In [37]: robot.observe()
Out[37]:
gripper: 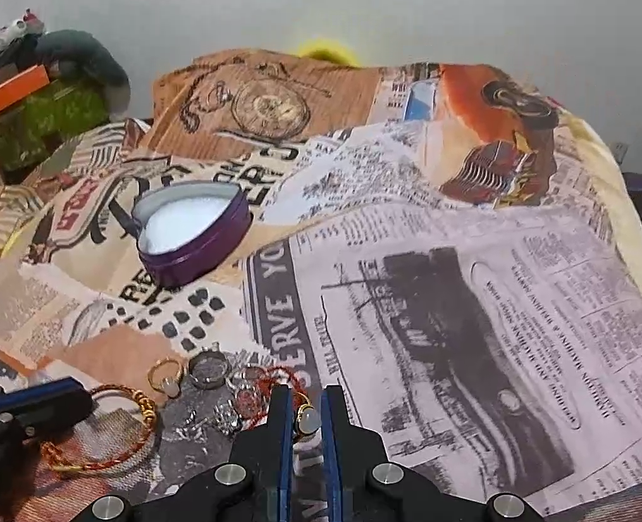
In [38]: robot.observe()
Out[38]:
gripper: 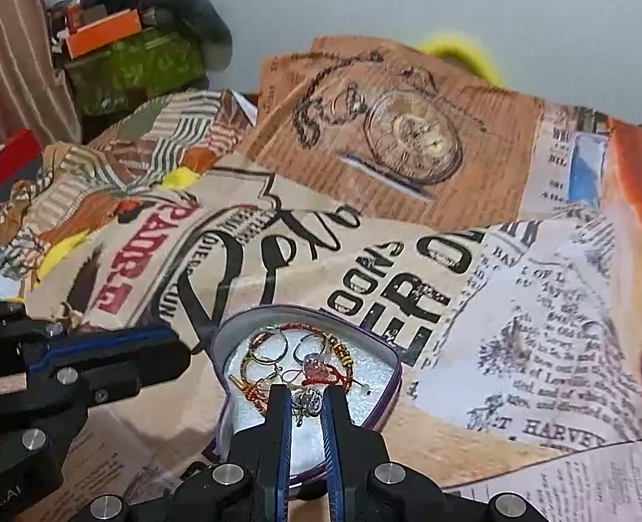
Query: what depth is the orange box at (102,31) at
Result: about 41in
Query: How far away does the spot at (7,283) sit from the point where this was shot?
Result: about 20in
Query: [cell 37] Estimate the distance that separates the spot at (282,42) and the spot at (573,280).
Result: about 55in
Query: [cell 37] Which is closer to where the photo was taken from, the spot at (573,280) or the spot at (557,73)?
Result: the spot at (573,280)
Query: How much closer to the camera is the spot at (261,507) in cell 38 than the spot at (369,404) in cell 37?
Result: 4in
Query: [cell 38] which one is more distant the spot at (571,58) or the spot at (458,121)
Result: the spot at (571,58)
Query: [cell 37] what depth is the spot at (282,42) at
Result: about 52in
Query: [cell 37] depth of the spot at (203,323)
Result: about 8in
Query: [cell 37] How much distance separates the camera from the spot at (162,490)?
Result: about 5in
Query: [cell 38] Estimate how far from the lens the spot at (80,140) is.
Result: about 57in
